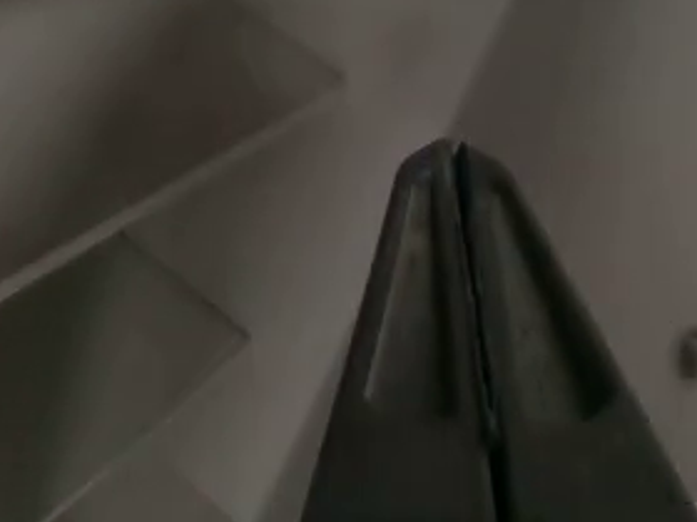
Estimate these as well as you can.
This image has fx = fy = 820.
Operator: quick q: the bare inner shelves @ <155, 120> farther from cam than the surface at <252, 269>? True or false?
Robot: false
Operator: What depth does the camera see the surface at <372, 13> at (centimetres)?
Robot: 36.4 cm
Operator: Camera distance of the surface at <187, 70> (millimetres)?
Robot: 364 mm
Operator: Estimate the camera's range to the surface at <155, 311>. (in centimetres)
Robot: 53.8 cm
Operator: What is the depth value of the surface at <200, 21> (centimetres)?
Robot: 38.9 cm
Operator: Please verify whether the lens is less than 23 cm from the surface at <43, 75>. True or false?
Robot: false
